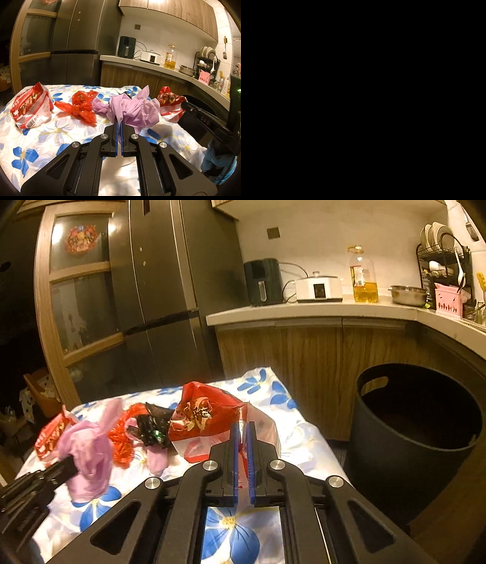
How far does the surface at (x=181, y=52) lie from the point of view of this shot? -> 1.087 m
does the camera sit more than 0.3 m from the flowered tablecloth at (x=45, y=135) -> No
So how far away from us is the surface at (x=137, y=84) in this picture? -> 0.914 m
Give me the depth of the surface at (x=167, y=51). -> 1.016 m
